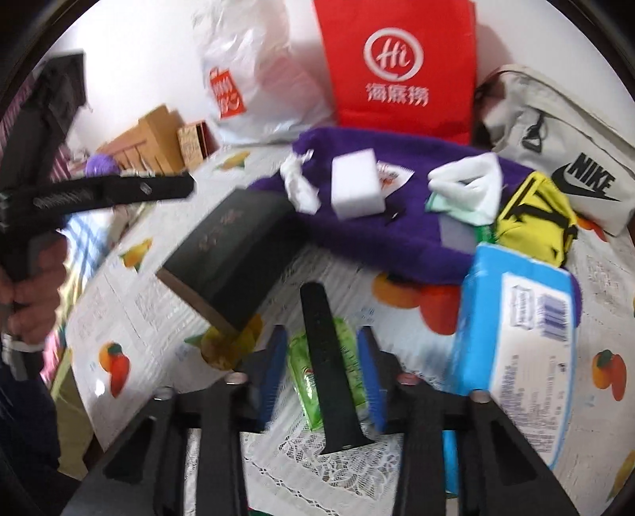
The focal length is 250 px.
How wide must the gripper open to fit around the white sponge block @ (356, 185) (cm)? Roughly is fine. Number only.
Answer:
5
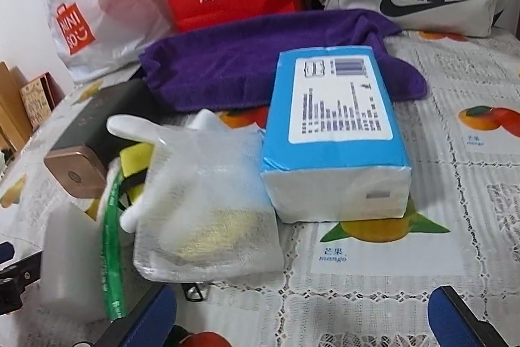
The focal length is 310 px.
How wide must the gripper open to fit around the blue tissue pack @ (335, 161) (cm)? Roughly is fine. Number only.
Answer:
9
